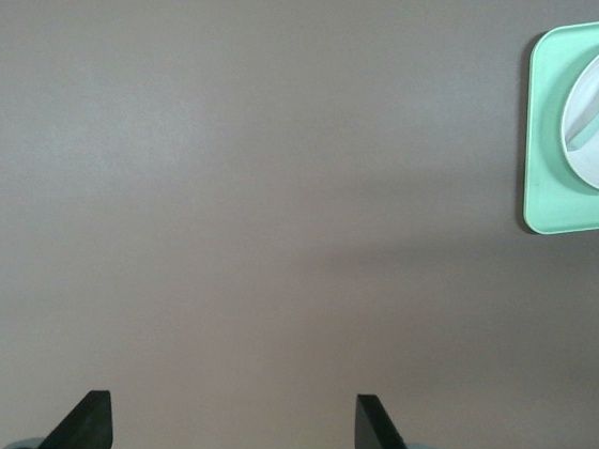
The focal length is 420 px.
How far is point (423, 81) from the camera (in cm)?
54.1
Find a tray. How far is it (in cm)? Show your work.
Position in the image: (559, 203)
Endpoints: (561, 27), (561, 232)
Size in the image = 232 - 27 = 205 px
Actual size ≈ 26.6 cm
Depth = focal length × actual size / size in the image = 420 × 26.6 / 205 = 54.5 cm
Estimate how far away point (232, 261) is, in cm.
59.8
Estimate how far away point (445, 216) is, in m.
0.58
